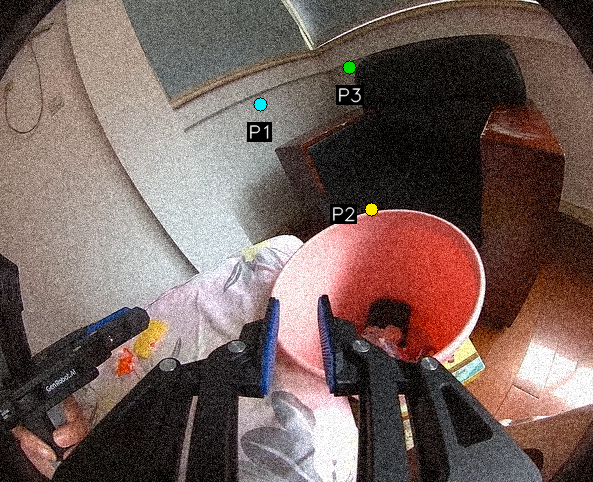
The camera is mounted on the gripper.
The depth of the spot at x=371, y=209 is 602 mm.
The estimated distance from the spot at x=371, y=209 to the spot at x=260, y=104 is 889 mm.
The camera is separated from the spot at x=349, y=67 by 1031 mm.
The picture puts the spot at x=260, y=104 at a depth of 1048 mm.
